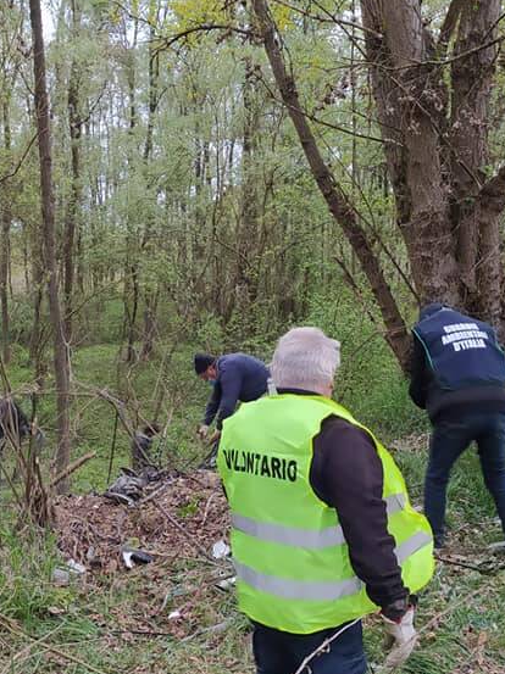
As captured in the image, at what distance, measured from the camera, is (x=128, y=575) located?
15.9 ft

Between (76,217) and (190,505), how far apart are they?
1329 centimetres

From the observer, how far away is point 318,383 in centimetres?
249

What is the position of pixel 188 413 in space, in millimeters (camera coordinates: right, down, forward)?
(-1123, 1369, 12575)

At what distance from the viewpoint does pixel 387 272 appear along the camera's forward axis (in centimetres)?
1248

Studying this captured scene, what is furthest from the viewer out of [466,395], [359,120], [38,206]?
[38,206]

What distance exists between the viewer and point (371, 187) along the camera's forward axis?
926cm

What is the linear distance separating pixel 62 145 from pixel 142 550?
15730 millimetres

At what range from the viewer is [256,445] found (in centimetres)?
242

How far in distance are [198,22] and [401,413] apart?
4.34m

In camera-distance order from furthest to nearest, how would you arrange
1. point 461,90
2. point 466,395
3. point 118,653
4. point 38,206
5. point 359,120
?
point 38,206 > point 359,120 > point 461,90 > point 466,395 > point 118,653

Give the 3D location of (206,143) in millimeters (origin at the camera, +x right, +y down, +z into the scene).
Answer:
(-1152, -4921, 18618)

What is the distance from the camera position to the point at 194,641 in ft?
13.0

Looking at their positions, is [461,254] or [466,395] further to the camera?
[461,254]

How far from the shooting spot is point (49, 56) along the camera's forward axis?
60.0ft

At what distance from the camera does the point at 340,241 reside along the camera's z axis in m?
15.6

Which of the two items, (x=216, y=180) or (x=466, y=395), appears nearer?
(x=466, y=395)

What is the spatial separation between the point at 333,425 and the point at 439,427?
247 cm

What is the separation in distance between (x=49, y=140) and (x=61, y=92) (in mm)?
13034

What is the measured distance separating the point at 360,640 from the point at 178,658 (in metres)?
1.66

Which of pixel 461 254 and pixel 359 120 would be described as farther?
pixel 359 120

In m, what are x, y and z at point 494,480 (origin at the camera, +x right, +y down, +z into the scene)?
(1.60, 0.95, 4.61)

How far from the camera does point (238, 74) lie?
18028 mm
